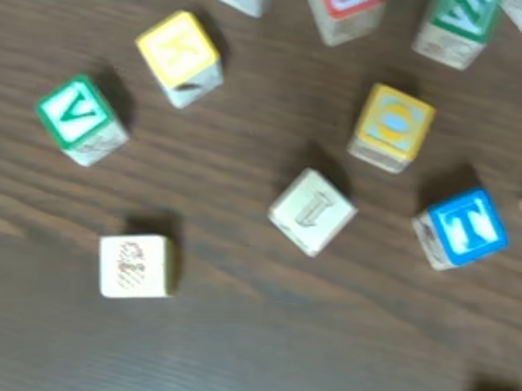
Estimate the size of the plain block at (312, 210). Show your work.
True size ≈ 3.3 cm
Endpoints: (288, 237), (334, 187)
Size in the image = sqrt((334 - 288)^2 + (237 - 187)^2) = 68 px
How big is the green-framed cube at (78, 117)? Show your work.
True size ≈ 4.0 cm
Endpoints: (58, 88), (105, 155)
Size in the image = sqrt((105 - 58)^2 + (155 - 88)^2) = 82 px
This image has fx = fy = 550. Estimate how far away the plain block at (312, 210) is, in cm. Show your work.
Depth = focal length * true size / size in the image = 550 * 3.3 / 68 = 26.7 cm
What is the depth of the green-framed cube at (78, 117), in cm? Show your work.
Depth = focal length * true size / size in the image = 550 * 4.0 / 82 = 26.8 cm
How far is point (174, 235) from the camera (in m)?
0.302
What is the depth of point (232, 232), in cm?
30.1
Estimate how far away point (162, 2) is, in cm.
30.8
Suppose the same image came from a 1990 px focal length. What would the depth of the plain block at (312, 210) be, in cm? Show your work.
Depth = focal length * true size / size in the image = 1990 * 3.3 / 68 = 96.6 cm
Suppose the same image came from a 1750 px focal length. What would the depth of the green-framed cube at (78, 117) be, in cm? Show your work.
Depth = focal length * true size / size in the image = 1750 * 4.0 / 82 = 85.4 cm
